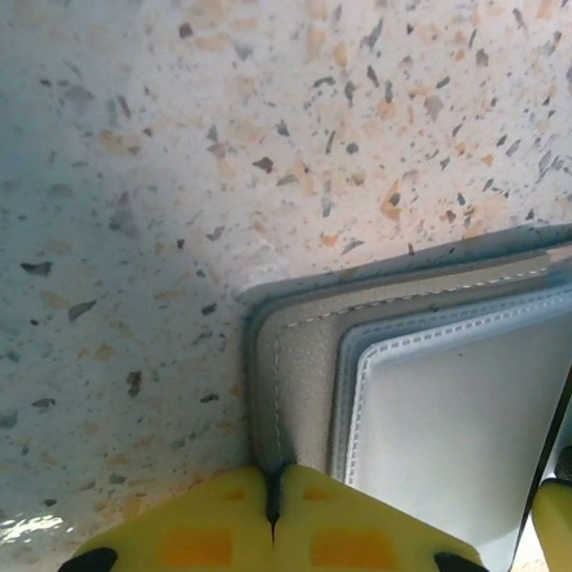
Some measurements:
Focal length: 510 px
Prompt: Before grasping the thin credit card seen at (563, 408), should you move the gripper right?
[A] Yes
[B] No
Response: A

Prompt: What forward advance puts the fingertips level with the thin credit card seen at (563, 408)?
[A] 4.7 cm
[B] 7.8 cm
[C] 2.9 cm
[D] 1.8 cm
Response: C

